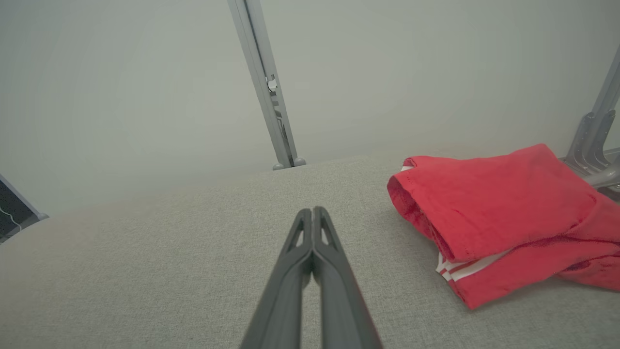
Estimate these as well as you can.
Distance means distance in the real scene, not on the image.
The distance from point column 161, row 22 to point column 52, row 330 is 68 centimetres.
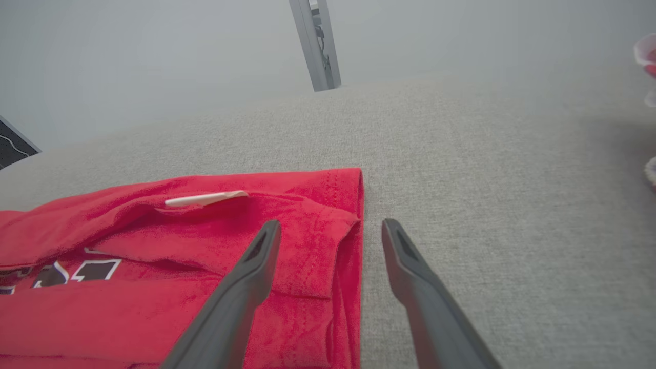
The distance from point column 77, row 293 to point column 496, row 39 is 71 centimetres.
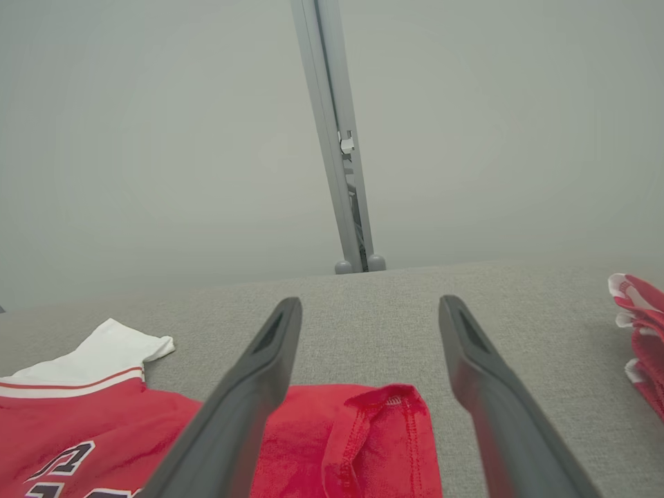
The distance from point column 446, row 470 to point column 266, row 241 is 64 centimetres.
